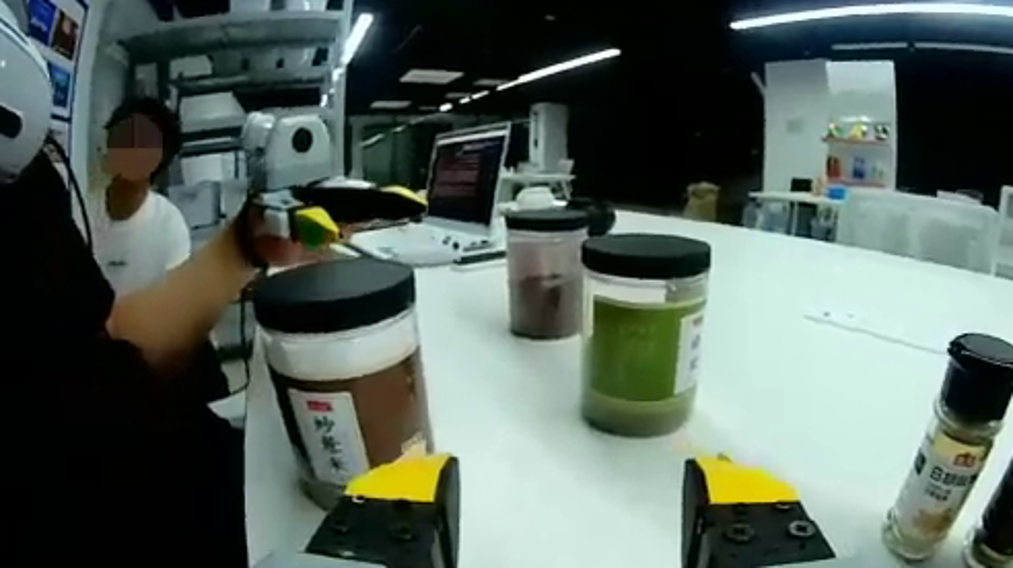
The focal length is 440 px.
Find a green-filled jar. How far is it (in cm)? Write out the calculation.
Location: (645, 315)
Opposite edges: (585, 335), (701, 335)
Apparent size = 701 - 585 = 116 px
Actual size: about 7.1 cm
Distance = focal length * actual size / apparent size = 440 * 7.1 / 116 = 26.9 cm
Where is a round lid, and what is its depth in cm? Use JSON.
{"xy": [342, 295], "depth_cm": 15.9}
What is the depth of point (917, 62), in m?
3.178
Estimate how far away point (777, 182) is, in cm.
516.5
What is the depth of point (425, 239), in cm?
85.9
